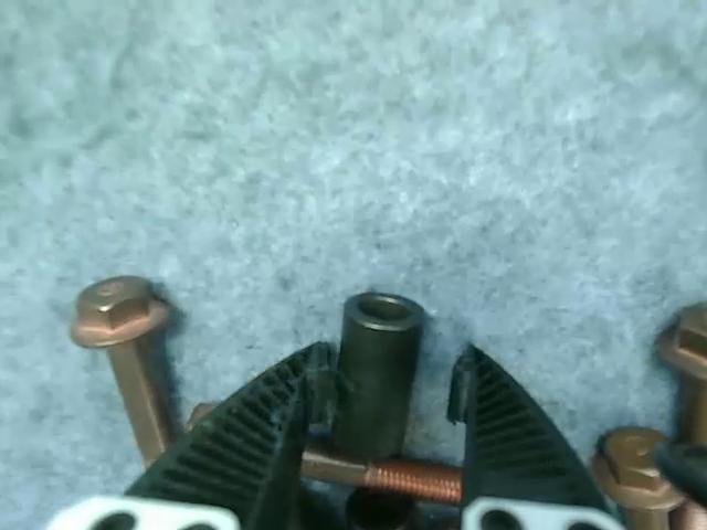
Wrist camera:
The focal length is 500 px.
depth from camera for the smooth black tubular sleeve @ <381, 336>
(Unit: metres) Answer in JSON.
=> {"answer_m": 0.104}
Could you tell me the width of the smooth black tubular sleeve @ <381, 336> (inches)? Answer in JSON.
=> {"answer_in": 0.7}
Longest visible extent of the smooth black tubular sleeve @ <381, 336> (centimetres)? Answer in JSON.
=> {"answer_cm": 4.0}
